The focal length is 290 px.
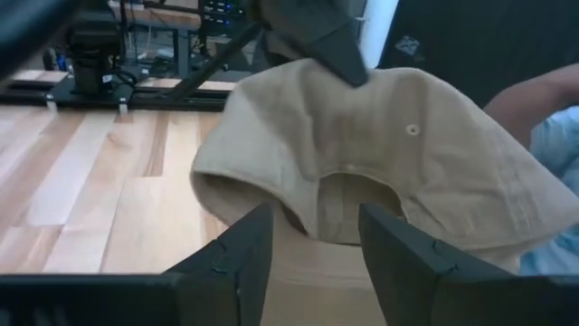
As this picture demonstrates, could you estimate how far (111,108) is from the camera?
1.710ft

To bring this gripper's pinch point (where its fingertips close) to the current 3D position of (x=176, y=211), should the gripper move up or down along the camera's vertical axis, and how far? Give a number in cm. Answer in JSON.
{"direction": "down", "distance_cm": 3.4}

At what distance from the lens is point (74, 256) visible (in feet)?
0.884

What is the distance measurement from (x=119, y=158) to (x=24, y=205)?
120 mm

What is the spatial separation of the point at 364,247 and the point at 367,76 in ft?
0.377

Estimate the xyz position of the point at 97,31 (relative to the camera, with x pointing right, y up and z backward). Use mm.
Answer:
(-316, 219, -472)

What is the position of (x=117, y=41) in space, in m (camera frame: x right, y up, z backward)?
(-0.301, 0.215, -0.502)

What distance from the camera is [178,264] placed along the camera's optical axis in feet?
0.204

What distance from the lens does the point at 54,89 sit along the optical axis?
0.504 metres

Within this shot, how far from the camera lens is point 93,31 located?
1.535ft

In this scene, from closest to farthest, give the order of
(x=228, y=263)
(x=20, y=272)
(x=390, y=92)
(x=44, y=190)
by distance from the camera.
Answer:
1. (x=228, y=263)
2. (x=390, y=92)
3. (x=20, y=272)
4. (x=44, y=190)

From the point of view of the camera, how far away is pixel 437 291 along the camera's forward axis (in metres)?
0.060

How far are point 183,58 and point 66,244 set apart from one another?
1711mm

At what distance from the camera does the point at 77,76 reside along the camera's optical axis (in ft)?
1.638

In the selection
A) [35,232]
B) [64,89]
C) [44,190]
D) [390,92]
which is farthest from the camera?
[64,89]

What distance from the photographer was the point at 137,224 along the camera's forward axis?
1.034 feet

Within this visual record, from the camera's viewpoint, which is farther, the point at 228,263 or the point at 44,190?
the point at 44,190

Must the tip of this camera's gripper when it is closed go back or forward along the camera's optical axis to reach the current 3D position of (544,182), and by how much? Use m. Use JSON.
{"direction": "forward", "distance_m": 0.039}

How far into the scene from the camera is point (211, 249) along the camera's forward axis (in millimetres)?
68

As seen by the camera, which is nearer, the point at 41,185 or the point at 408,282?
the point at 408,282

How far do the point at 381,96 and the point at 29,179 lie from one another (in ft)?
1.335

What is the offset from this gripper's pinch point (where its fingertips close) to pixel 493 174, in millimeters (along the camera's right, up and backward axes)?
(95, 15, -42)

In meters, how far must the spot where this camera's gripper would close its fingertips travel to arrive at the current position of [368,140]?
0.096

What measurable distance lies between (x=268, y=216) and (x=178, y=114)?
0.517 metres

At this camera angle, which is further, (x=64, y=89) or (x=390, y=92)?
(x=64, y=89)

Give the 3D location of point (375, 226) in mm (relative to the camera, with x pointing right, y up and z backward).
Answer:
(26, -19, -89)

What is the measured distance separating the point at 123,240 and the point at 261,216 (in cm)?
26.6
